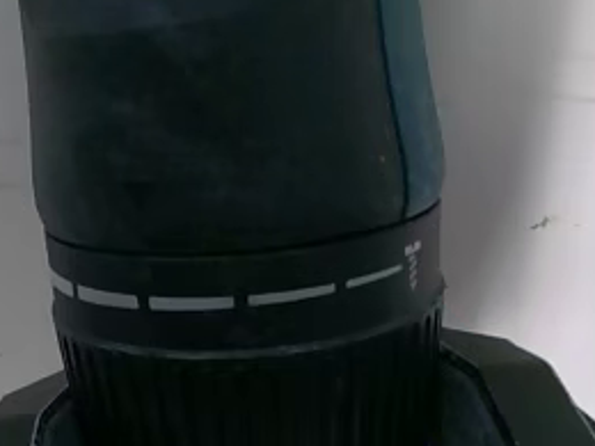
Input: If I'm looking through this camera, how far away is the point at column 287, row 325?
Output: 0.075 metres.
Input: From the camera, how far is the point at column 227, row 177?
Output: 0.073 metres.
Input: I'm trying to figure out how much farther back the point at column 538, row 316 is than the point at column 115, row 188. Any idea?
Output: 0.040 metres.
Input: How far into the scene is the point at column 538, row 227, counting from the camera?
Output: 0.112 metres.
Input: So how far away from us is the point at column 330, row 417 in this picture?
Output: 0.078 metres.
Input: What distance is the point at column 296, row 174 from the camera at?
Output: 0.074 metres.
